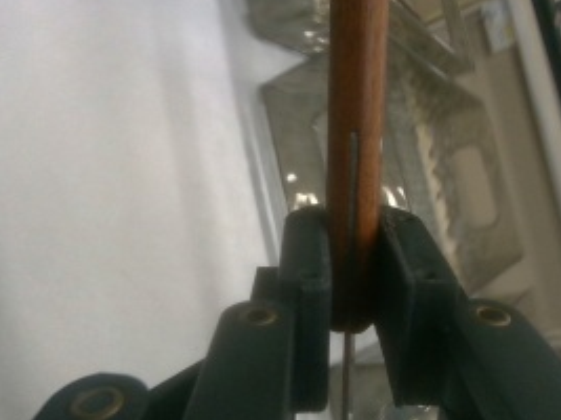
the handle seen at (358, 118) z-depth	9cm
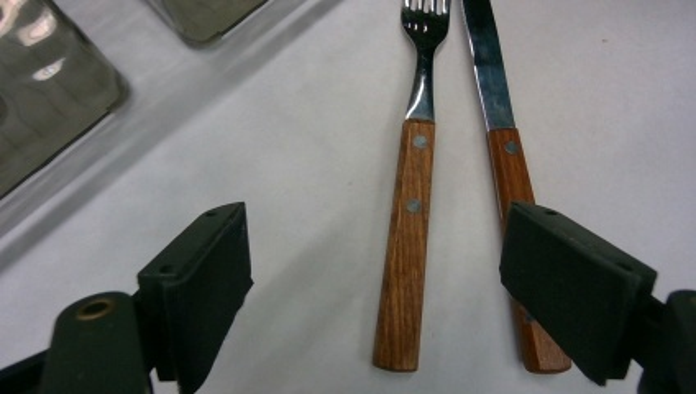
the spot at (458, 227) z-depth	15cm
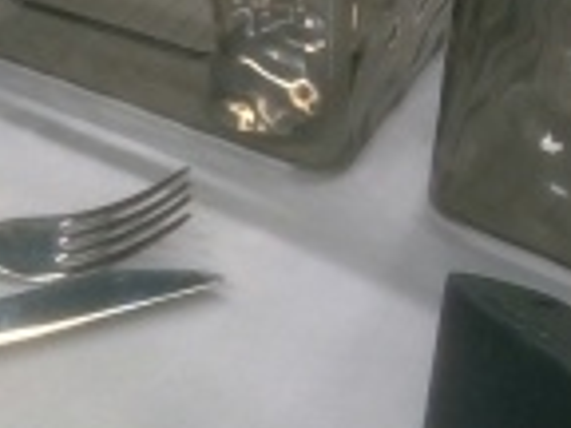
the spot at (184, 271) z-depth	23cm
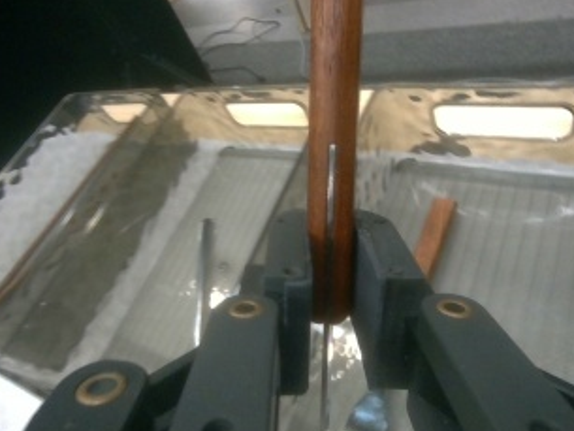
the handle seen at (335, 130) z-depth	8cm
